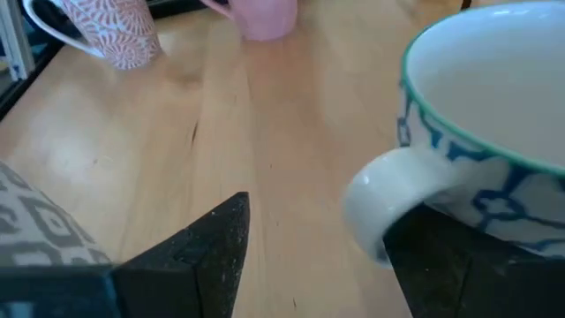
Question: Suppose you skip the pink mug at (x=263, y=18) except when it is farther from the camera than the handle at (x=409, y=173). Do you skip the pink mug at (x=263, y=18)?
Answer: no

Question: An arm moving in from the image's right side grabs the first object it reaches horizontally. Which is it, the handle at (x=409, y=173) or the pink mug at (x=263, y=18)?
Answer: the handle

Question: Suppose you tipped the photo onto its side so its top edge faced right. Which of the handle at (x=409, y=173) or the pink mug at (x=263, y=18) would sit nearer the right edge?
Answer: the pink mug

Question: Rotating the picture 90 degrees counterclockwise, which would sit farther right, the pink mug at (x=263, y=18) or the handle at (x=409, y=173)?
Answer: the handle

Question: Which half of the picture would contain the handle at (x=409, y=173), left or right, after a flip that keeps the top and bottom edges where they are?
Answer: left

